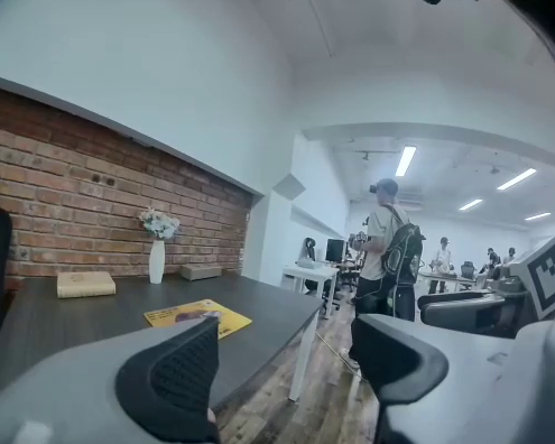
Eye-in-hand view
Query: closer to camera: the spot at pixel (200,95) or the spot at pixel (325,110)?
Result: The spot at pixel (200,95).
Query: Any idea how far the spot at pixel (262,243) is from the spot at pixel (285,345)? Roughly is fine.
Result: 101 centimeters.
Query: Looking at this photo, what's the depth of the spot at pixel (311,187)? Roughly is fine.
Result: 242 centimeters.
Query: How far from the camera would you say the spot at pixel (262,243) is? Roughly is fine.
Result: 142 centimeters.
